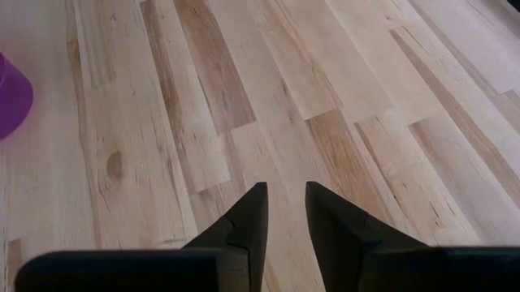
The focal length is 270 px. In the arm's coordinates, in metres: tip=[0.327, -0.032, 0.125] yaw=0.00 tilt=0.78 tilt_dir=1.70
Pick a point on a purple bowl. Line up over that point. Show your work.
Purple bowl: at (15, 84)
Where the gripper would land: (297, 230)
Gap right in the image ≈ -0.301 m
Gap up in the image ≈ 0.151 m
Image right, in the arm's axes = (cos(yaw), sin(yaw)) = (cos(0.00), sin(0.00)) = (1.000, 0.000)
Image up, in the arm's axes = (-sin(yaw), cos(yaw)) = (0.000, 1.000)
Move = gap right * image right + gap up * image up = -0.301 * (1.000, 0.000) + 0.151 * (0.000, 1.000) = (-0.301, 0.151) m
New position = tip + move = (0.327, -0.032) + (-0.301, 0.151) = (0.026, 0.119) m
Length of the move = sqrt((-0.301)^2 + 0.151^2) = 0.337 m
Lined up before the move (within 0.02 m)? 0.337 >= 0.02, so no
